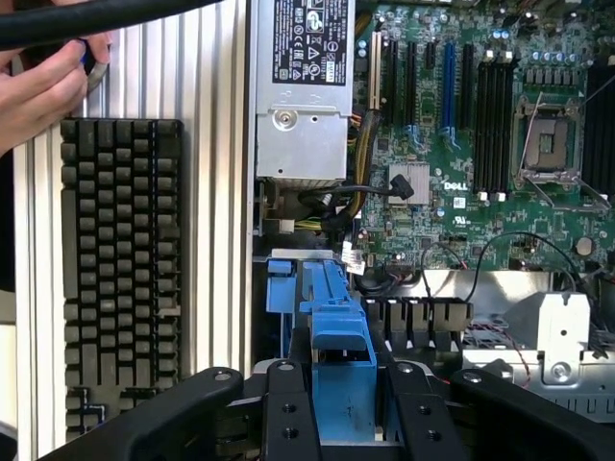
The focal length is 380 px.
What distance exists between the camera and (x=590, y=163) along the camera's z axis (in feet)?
1.376

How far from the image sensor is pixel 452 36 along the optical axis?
0.408 meters

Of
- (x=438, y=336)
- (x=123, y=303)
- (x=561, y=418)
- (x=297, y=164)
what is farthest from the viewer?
(x=123, y=303)

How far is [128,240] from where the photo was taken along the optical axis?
0.397 meters

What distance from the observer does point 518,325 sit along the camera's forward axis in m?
0.376

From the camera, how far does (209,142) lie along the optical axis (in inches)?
16.60

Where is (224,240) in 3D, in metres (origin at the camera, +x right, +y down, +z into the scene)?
(-0.093, 0.007, 0.425)

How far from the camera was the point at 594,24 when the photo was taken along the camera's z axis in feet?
1.366

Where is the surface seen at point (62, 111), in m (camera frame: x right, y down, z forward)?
(-0.257, -0.129, 0.394)

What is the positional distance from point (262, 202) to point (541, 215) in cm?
32.9

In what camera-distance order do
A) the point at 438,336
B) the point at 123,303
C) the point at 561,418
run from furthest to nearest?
the point at 123,303 → the point at 438,336 → the point at 561,418

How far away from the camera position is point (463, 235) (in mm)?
423

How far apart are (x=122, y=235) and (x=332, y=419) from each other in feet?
1.144

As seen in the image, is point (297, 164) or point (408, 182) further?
point (408, 182)

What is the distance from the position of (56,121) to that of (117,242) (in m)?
0.154

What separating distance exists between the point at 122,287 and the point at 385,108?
33.9 cm

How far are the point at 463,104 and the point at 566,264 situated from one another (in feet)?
0.715

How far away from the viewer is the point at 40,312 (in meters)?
0.426

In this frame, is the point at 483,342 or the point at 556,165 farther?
the point at 556,165

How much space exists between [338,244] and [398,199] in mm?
94

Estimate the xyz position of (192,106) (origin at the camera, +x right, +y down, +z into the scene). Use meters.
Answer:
(-0.128, -0.143, 0.420)

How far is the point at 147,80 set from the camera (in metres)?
0.417

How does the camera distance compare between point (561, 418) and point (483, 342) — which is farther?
point (483, 342)
